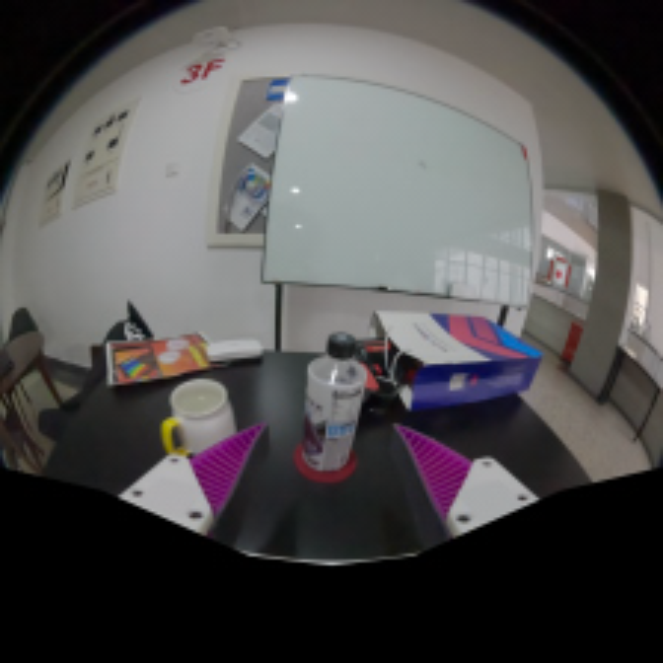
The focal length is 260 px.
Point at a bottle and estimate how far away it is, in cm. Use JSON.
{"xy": [335, 389], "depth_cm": 25.7}
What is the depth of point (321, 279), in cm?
87.0
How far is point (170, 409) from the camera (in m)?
0.375
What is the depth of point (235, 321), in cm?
135.3
